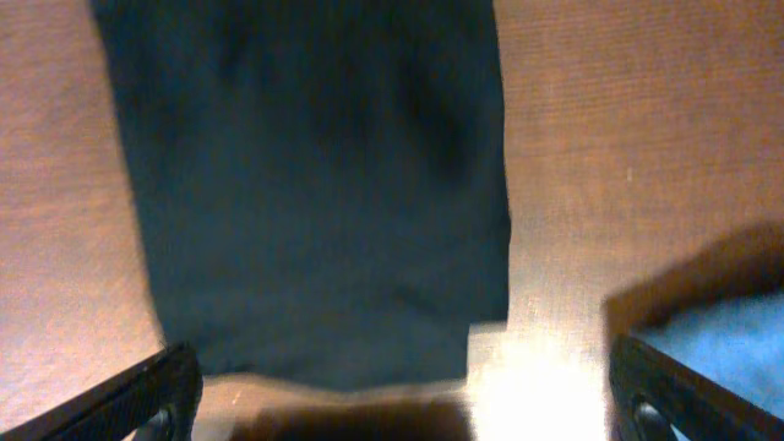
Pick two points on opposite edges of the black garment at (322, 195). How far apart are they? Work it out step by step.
Actual size: about 17.2 cm
Edge pixels: (135, 195), (505, 195)
Apparent size = 505 - 135 = 370 px
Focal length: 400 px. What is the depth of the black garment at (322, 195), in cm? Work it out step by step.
Distance = focal length * actual size / apparent size = 400 * 17.2 / 370 = 18.6 cm
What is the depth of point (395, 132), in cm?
17.1
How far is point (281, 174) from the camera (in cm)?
17.6
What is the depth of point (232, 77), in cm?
17.2
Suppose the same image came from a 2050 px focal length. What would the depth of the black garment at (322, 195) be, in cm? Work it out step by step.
Distance = focal length * actual size / apparent size = 2050 * 17.2 / 370 = 95.3 cm
